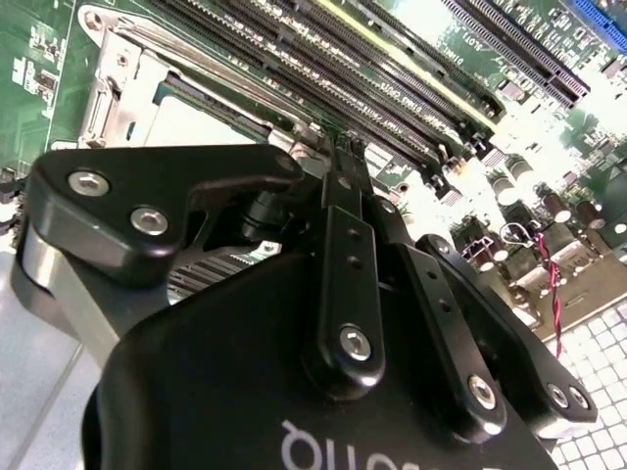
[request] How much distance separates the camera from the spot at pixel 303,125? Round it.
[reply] 14 cm
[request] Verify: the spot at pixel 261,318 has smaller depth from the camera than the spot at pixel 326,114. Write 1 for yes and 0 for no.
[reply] 1
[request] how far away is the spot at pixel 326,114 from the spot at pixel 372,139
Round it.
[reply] 2 cm
